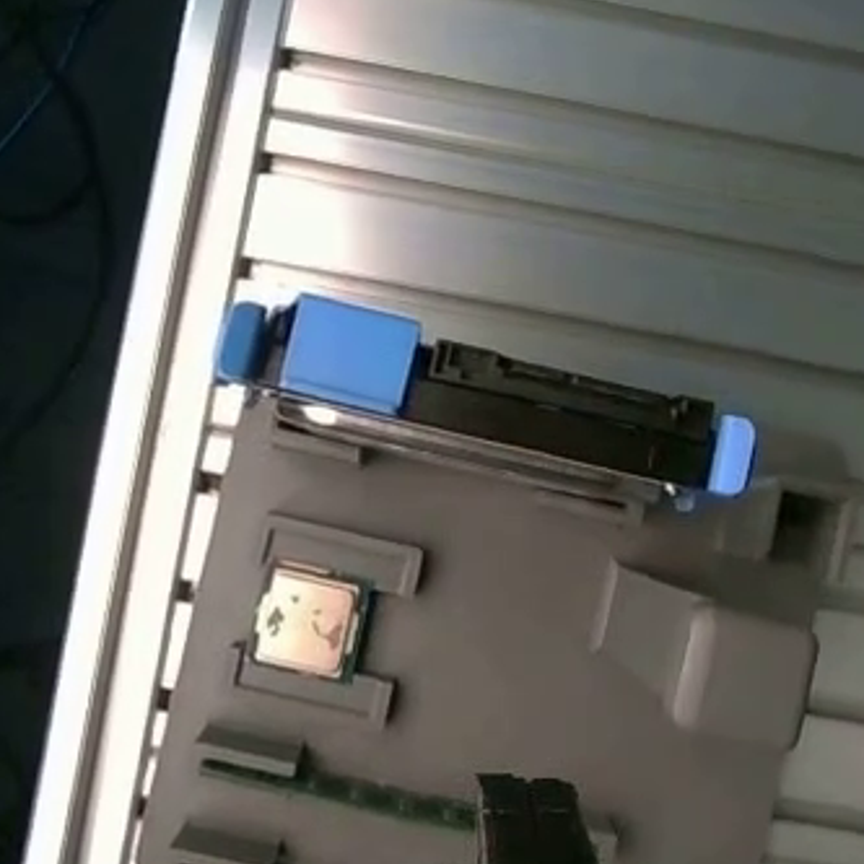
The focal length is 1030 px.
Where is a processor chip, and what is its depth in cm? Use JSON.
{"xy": [312, 608], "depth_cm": 35.1}
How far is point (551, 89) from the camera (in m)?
0.378
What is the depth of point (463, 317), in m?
0.375
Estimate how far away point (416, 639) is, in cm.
36.2
